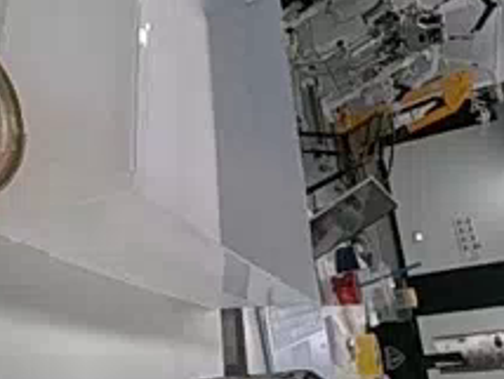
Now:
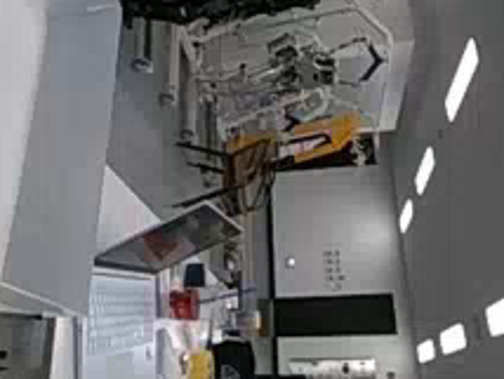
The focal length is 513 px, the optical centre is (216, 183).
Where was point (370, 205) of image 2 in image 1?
[500, 164]
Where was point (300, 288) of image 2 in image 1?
[432, 262]
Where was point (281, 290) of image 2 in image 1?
[412, 267]
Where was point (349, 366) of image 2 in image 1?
[502, 339]
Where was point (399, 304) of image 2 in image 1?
out of view
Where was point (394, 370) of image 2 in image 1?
out of view
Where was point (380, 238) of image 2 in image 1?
out of view
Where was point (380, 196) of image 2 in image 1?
out of view
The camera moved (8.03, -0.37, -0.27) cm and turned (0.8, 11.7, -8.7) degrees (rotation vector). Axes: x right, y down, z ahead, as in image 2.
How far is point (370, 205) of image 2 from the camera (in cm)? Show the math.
Match in image 1: (500, 164)
Lens distortion: small
With the camera's turn undone = (500, 164) rotated by (-0.8, -11.7, 8.7) degrees = (375, 204)
Shift in x = 375 − 370 = 5 px, too small to triangulate
Depth by eye ≈ 708.8 cm
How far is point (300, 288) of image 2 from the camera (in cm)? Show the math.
Match in image 1: (432, 262)
Lens distortion: small
With the camera's turn undone = (432, 262) rotated by (-0.8, -11.7, 8.7) degrees = (304, 287)
Shift in x = 304 − 300 = 4 px, too small to triangulate
Depth by eye ≈ 684.6 cm
